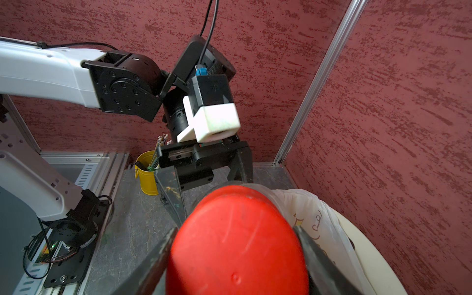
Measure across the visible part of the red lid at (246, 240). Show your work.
Physical span ≈ 5.8 cm
Edges: (174, 240), (298, 240)
Apparent span = 298 - 174 = 124 px
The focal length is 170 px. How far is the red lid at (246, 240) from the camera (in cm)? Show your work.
Distance from the camera = focal length × physical span / apparent span = 170 × 5.8 / 124 = 8.0 cm
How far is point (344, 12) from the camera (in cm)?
54.5
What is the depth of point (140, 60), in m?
0.222
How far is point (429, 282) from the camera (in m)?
0.371
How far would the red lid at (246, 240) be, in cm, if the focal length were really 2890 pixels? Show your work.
Distance from the camera = focal length × physical span / apparent span = 2890 × 5.8 / 124 = 135.2 cm
